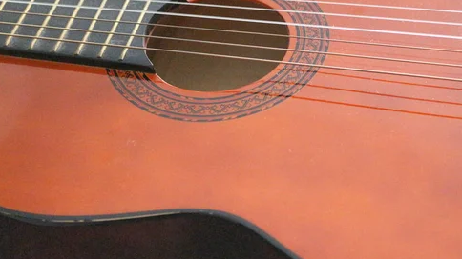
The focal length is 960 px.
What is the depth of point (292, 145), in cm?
49.7
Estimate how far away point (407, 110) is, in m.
0.499
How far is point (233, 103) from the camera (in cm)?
51.7
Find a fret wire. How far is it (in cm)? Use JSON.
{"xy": [137, 25], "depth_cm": 55.6}
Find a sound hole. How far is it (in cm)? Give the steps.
Pixel: (219, 45)
Edge pixels: (148, 53), (288, 35)
Apparent size = √((288 - 148)² + (53 - 35)²) = 141 px
Actual size ≈ 9.2 cm
Depth = focal length · actual size / apparent size = 960 · 9.2 / 141 = 62.6 cm
